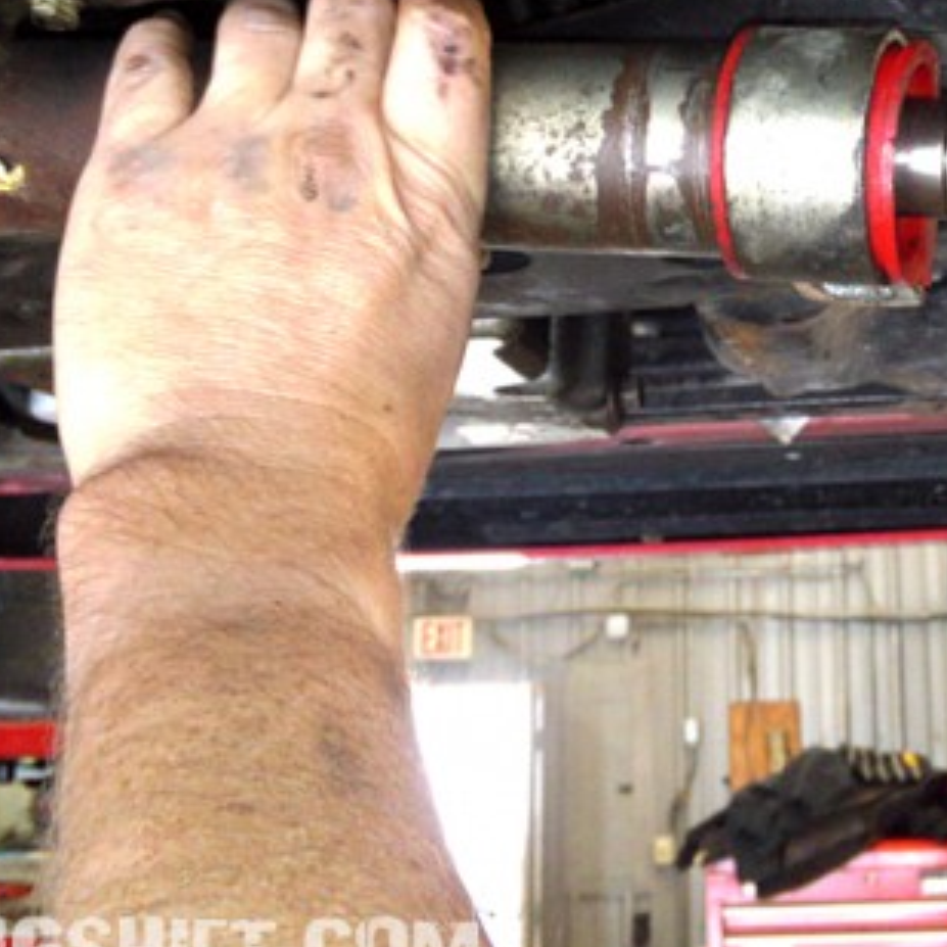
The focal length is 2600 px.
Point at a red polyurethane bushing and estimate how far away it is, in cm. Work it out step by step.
Position in the image: (881, 145)
Opposite edges: (896, 283), (902, 41)
Size in the image = √((902 − 896)² + (283 − 41)²) = 242 px
Actual size ≈ 6.2 cm
Distance = focal length × actual size ÷ size in the image = 2600 × 6.2 ÷ 242 = 66.6 cm
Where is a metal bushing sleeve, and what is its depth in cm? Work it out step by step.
Position in the image: (798, 154)
Opposite edges: (792, 277), (804, 29)
Size in the image = √((804 − 792)² + (277 − 29)²) = 248 px
Actual size ≈ 6.3 cm
Distance = focal length × actual size ÷ size in the image = 2600 × 6.3 ÷ 248 = 66.0 cm
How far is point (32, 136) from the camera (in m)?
0.728
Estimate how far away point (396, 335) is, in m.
0.654
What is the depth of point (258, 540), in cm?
58.8
